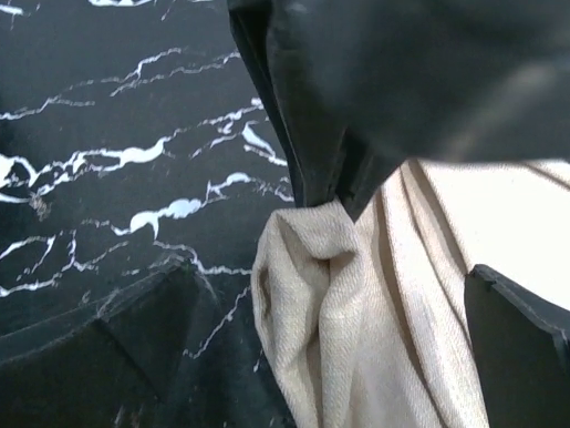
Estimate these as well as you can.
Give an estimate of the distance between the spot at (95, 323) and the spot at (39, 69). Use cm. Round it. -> It's about 19 centimetres.
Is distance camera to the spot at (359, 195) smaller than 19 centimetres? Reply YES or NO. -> YES.
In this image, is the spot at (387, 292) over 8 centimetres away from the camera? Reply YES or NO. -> YES.
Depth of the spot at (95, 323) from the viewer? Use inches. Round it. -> 4 inches from the camera.
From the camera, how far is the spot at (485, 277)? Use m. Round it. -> Roughly 0.12 metres from the viewpoint.
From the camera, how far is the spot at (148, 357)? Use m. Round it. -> The spot at (148, 357) sits about 0.12 metres away.
